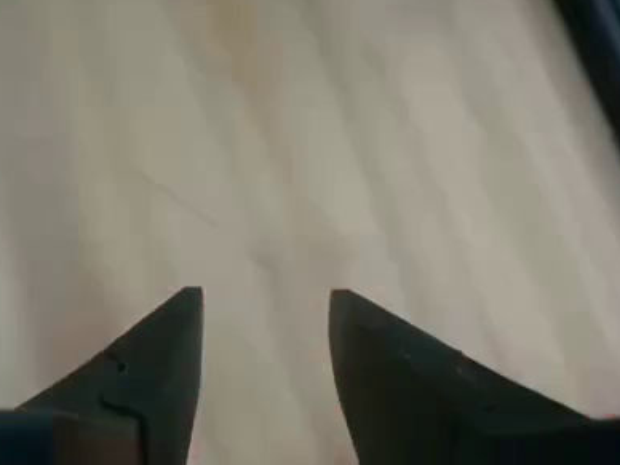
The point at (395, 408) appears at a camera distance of 0.08 meters.
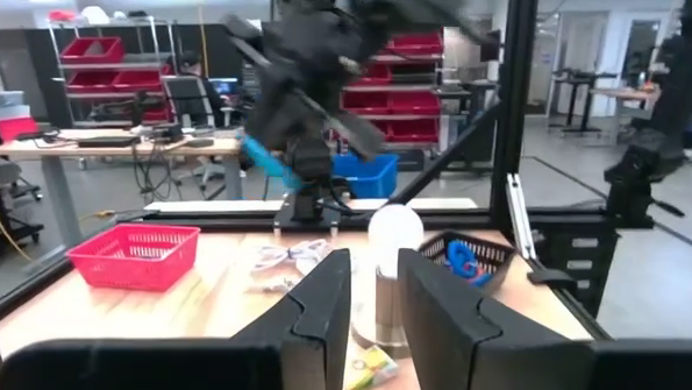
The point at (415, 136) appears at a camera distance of 4.45 meters.
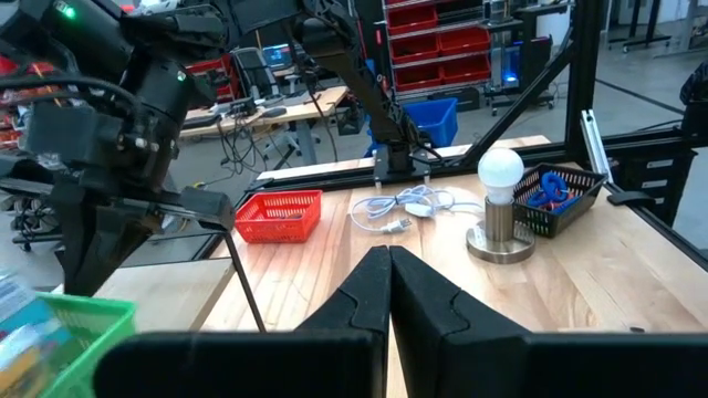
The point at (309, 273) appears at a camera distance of 0.57 meters.
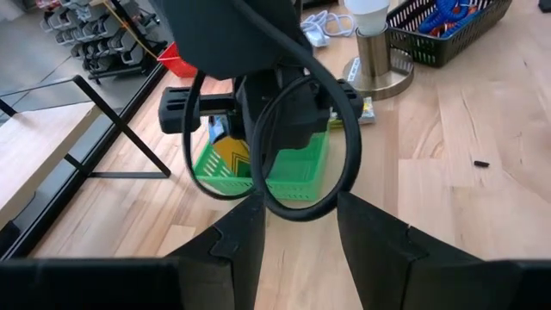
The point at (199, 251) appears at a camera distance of 0.06 meters.
